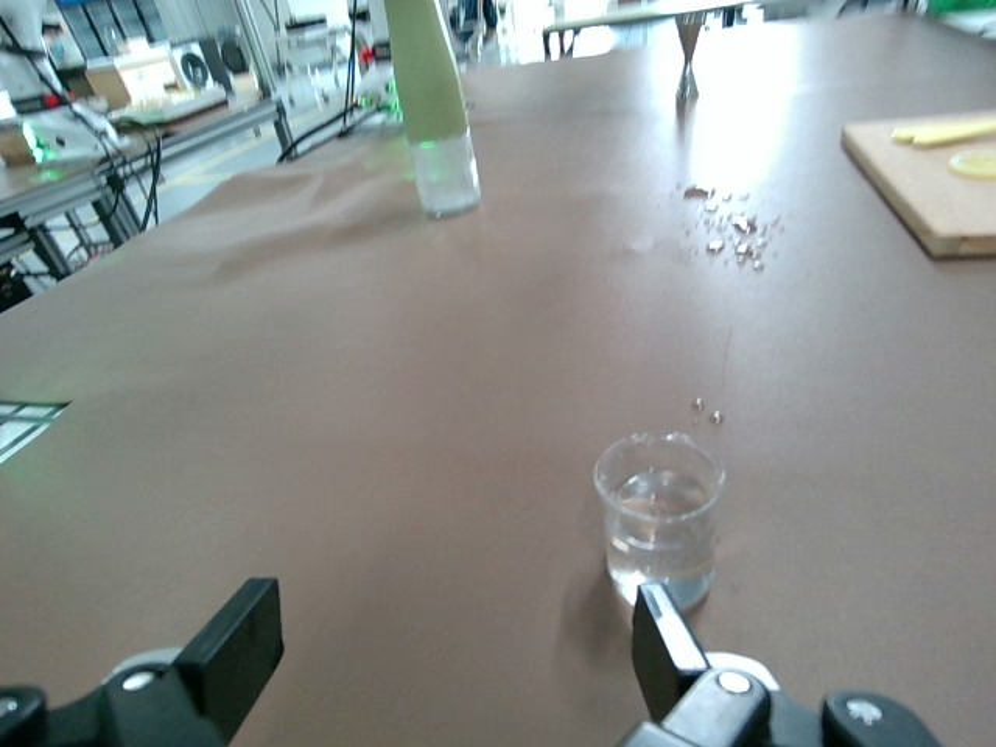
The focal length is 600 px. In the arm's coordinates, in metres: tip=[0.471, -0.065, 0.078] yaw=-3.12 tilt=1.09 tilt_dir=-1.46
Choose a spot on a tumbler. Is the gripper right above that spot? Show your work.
Tumbler: at (659, 520)
Where the gripper would land: below the picture
Error right in the picture ≈ 0.064 m
Error up in the picture ≈ 0.054 m
Picture right, in the arm's axes = (cos(yaw), sin(yaw)) = (cos(-3.12), sin(-3.12)) = (-1.000, -0.022)
Picture up, in the arm's axes = (-sin(yaw), cos(yaw)) = (0.022, -1.000)
Move = error right · picture right + error up · picture up = 0.064 · (-1.000, -0.022) + 0.054 · (0.022, -1.000) = (-0.063, -0.055) m
Target = tip + move = (0.471, -0.065) + (-0.063, -0.055) = (0.408, -0.120) m
Length of the move = √((-0.063)² + (-0.055)²) = 0.084 m
Lined up (within 0.02 m)? 0.084 ≥ 0.02, so no
